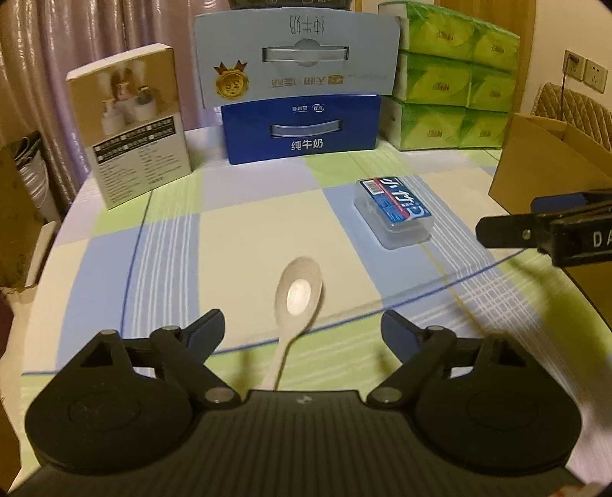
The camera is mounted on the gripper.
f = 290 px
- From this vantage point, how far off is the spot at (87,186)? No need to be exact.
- 353 mm or so.
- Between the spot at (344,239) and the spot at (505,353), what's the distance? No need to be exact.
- About 208 mm apart.
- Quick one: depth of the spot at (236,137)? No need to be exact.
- Close to 355 mm.
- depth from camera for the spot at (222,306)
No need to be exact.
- 218 mm from the camera.
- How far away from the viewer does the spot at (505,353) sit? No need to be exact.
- About 72 mm from the camera.
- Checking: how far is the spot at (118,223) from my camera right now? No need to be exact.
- Looks like 289 mm.
